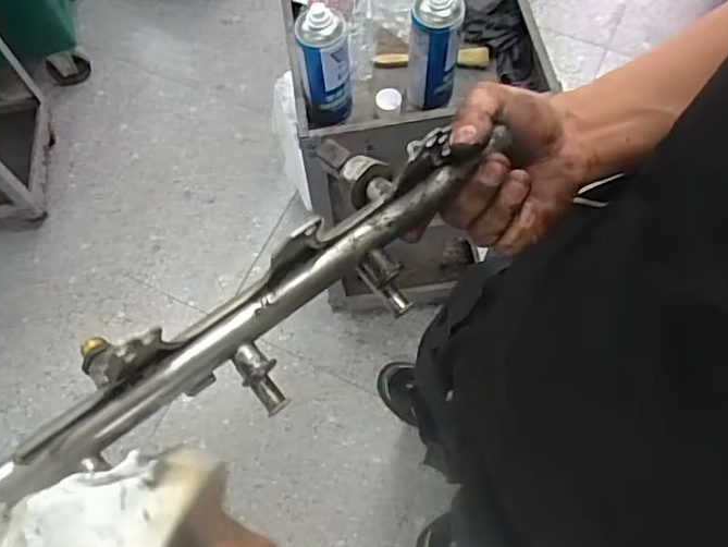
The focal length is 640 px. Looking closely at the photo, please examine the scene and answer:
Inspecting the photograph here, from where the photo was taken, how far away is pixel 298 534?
1.354 m

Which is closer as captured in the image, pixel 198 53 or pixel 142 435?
pixel 142 435

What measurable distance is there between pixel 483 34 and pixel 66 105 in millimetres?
1302

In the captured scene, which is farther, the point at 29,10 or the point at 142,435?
the point at 29,10

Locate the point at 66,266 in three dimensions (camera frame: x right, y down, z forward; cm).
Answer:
(-75.4, -1.8, 158.0)

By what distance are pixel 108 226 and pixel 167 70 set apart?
520 mm

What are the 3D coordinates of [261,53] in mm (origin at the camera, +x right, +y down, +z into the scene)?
(-305, -652, 1878)

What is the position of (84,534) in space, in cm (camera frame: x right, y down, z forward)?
(-11.4, 10.6, 25.5)

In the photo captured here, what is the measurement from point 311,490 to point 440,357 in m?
0.788

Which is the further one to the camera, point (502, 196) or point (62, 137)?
point (62, 137)

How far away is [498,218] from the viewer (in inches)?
14.59

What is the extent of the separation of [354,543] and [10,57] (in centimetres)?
137.7

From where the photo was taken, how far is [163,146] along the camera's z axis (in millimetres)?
1761

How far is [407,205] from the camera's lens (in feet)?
1.168

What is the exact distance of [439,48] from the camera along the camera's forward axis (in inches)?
30.97

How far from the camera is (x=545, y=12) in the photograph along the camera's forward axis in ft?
5.843

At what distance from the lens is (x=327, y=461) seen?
140.7 cm

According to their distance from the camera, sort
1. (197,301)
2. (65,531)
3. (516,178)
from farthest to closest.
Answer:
(197,301) → (516,178) → (65,531)

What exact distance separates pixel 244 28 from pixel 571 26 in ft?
3.095

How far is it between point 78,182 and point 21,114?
267mm

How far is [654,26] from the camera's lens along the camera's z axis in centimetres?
176.1

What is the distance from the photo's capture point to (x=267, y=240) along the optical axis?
63.09 inches

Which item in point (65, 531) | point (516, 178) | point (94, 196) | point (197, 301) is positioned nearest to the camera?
point (65, 531)
